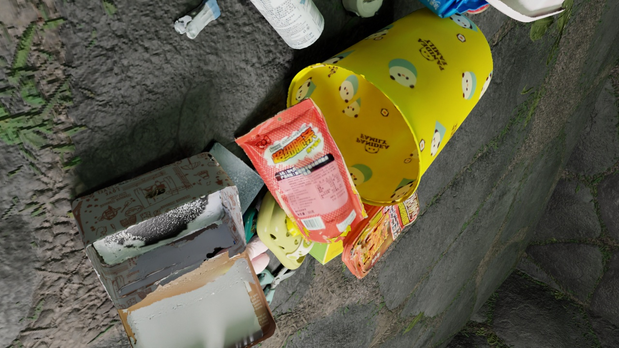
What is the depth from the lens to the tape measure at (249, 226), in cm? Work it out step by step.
Edges: (250, 206), (247, 243)
Real span across the view ≈ 5.8 cm
Span in the image = sqrt((250 - 247)^2 + (243 - 206)^2) = 37 px
Focal length ≈ 440 px
Depth = focal length * real span / span in the image = 440 * 5.8 / 37 = 69.0 cm
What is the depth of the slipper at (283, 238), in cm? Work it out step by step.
Edges: (259, 209), (303, 260)
Real span across the view ≈ 11.4 cm
Span in the image = sqrt((303 - 259)^2 + (260 - 209)^2) = 67 px
Depth = focal length * real span / span in the image = 440 * 11.4 / 67 = 74.9 cm
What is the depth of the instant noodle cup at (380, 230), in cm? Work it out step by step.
Edges: (416, 193), (348, 269)
Real span across the view ≈ 17.8 cm
Span in the image = sqrt((416 - 348)^2 + (269 - 193)^2) = 102 px
Depth = focal length * real span / span in the image = 440 * 17.8 / 102 = 76.8 cm
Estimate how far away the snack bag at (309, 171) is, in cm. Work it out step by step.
Edges: (269, 118), (344, 236)
Real span across the view ≈ 20.4 cm
Span in the image = sqrt((344 - 269)^2 + (236 - 118)^2) = 140 px
Depth = focal length * real span / span in the image = 440 * 20.4 / 140 = 64.1 cm
